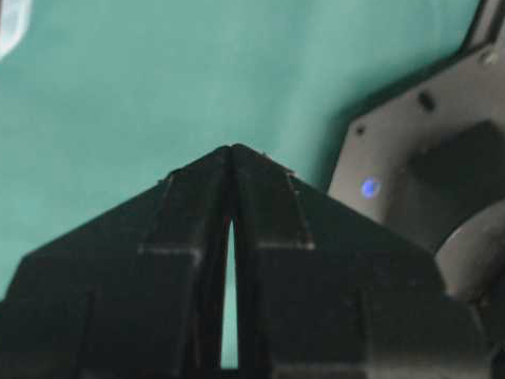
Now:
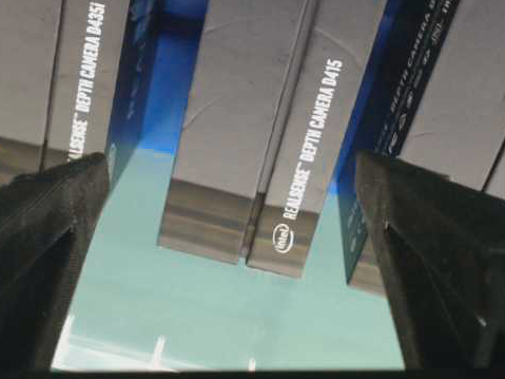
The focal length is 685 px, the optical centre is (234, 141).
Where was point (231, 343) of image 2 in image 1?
out of view
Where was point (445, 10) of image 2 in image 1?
out of view
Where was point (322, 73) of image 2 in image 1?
out of view
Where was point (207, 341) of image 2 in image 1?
out of view
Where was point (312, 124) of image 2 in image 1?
out of view
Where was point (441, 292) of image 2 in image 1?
on the gripper
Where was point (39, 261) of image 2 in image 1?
on the gripper
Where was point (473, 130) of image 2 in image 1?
out of view
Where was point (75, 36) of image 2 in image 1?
out of view
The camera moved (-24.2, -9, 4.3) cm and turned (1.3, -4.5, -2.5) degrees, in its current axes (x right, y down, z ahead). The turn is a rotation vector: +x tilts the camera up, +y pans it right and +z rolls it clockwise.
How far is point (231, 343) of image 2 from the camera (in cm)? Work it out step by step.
Same point in image 1: out of view, so can't triangulate
Estimated depth ≈ 34.5 cm
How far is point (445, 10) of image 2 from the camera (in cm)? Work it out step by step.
Same point in image 1: out of view, so can't triangulate
Estimated depth ≈ 22.3 cm
